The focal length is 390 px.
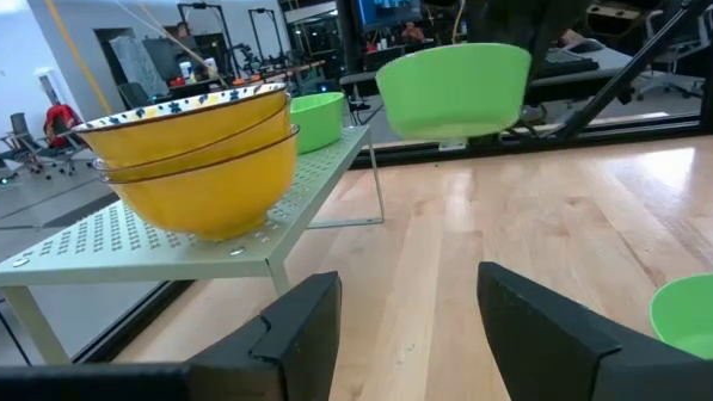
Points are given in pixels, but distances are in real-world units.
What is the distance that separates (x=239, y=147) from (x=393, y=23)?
1187 mm

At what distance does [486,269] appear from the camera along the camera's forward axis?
3.90 inches

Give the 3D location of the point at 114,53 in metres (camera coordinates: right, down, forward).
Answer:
(-2.312, -1.408, 3.774)

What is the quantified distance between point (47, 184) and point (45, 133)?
3.293 ft

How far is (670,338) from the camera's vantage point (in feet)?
0.825

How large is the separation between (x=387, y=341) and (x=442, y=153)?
479 millimetres

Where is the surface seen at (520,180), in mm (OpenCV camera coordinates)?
(250, -30, 581)

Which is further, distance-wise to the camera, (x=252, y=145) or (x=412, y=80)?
(x=412, y=80)

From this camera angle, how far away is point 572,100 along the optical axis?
0.960 m

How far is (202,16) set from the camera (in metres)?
4.156

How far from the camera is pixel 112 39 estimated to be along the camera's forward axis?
12.202 feet

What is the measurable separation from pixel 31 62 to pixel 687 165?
5.015m

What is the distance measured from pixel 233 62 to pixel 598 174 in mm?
4287

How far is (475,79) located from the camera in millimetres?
259

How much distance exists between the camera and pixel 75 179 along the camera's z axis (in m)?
4.493

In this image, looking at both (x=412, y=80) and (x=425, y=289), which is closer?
(x=412, y=80)

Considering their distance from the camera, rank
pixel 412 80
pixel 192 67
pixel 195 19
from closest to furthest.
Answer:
pixel 412 80 < pixel 192 67 < pixel 195 19

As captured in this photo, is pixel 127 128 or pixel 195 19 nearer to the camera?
pixel 127 128

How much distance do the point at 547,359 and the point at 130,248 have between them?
27.5cm

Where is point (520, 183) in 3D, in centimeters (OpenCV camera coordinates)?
(24.6, -2.6, 57.2)

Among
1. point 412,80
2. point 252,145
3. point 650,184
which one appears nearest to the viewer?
point 252,145

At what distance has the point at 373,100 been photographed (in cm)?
119.0

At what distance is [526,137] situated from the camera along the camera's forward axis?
700 millimetres
